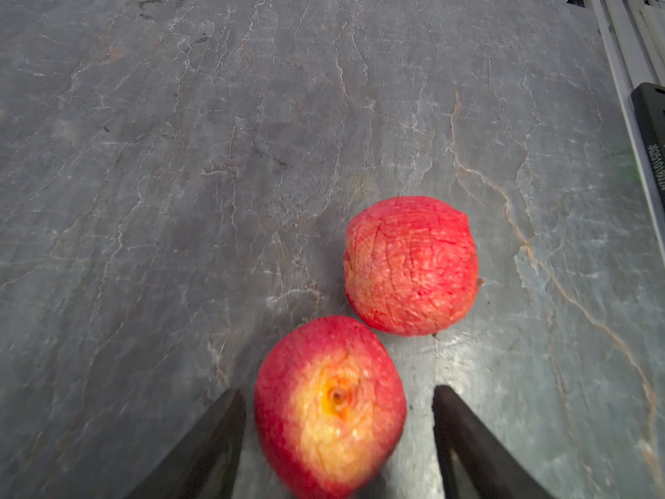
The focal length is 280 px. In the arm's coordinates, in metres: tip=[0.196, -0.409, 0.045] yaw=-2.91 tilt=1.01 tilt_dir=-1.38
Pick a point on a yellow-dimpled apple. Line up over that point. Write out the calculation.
Yellow-dimpled apple: pixel (330, 406)
Going straight down, the gripper lands at: (329, 408)
Gap right in the image ~ -0.001 m
Gap up in the image ~ -0.001 m
Image right, in the arm's axes = (cos(yaw), sin(yaw)) = (cos(-2.91), sin(-2.91)) = (-0.973, -0.230)
Image up, in the arm's axes = (-sin(yaw), cos(yaw)) = (0.230, -0.973)
Move = gap right * image right + gap up * image up = -0.001 * (-0.973, -0.230) + (-0.001) * (0.230, -0.973) = (0.001, 0.001) m
Target = tip + move = (0.196, -0.409) + (0.001, 0.001) = (0.197, -0.408) m
Distance to move = sqrt(0.001**2 + 0.001**2) = 0.001 m
Already lined up (within 0.02 m)? 0.001 < 0.02, so yes
